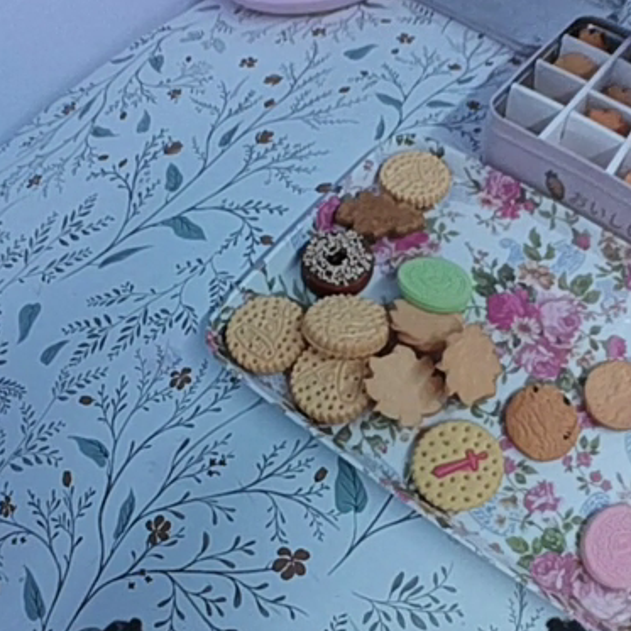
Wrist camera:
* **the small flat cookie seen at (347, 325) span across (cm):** 4.7
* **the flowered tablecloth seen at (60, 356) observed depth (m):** 0.348
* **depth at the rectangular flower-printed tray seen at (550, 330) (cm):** 32.2
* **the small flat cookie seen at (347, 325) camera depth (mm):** 310
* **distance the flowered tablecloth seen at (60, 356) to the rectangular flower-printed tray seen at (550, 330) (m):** 0.308
